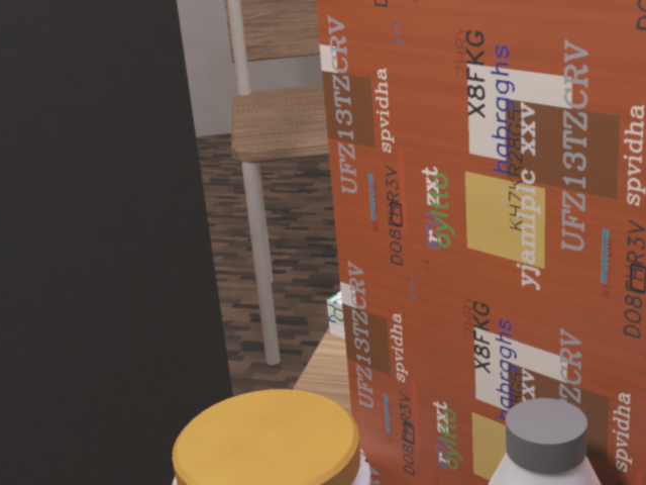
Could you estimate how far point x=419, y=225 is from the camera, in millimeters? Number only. 422
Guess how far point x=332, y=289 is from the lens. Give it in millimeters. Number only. 2289
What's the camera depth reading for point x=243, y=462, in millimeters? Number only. 379
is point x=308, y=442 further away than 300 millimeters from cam yes
